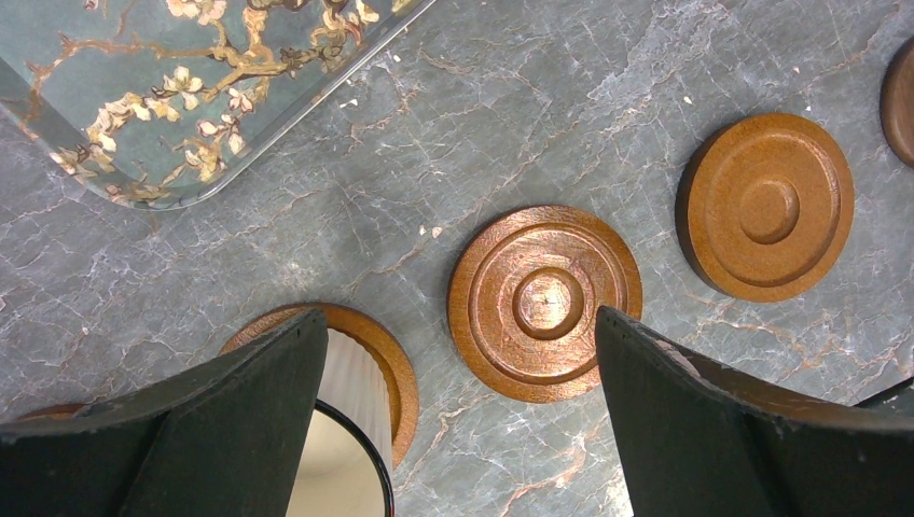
Where does the white ribbed cup lie, in inches, relative to the point between the gripper's closed fingertips? Use camera axes x right, y down, z forward.
-2.2, 3.6, 2.8
